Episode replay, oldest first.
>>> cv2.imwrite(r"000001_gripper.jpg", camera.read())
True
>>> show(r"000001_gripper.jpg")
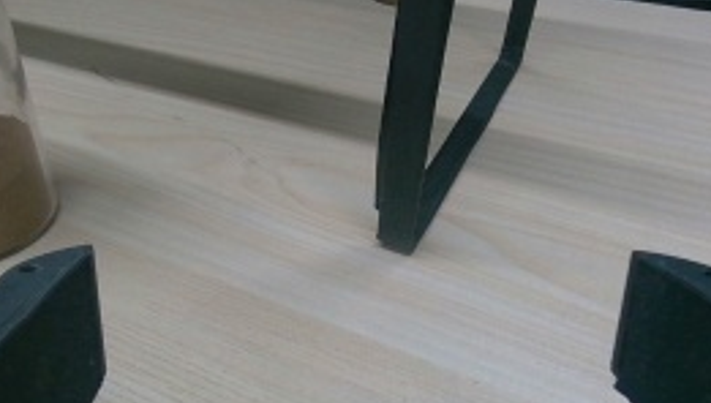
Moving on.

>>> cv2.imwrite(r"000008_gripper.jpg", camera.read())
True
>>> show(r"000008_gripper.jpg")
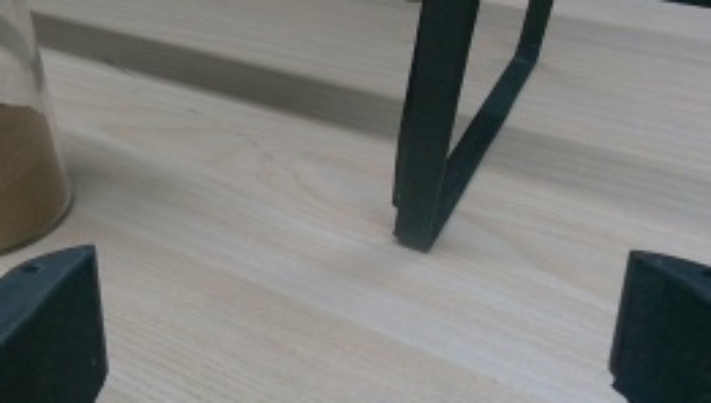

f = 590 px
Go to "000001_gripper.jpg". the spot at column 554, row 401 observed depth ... 114 mm
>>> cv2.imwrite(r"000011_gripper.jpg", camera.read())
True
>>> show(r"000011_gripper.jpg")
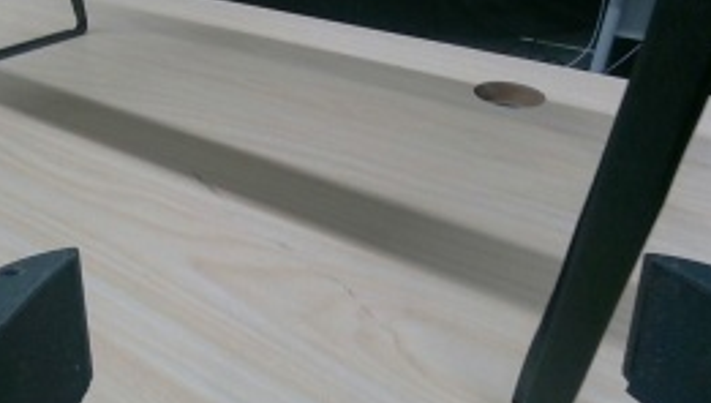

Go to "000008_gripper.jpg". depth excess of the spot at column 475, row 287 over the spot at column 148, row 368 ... 29 mm
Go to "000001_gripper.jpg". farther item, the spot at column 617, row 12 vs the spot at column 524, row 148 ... The spot at column 617, row 12
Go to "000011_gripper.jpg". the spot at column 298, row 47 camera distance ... 455 mm
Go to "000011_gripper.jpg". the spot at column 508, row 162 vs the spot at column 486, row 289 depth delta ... 87 mm
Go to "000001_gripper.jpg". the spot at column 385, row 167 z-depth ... 135 mm
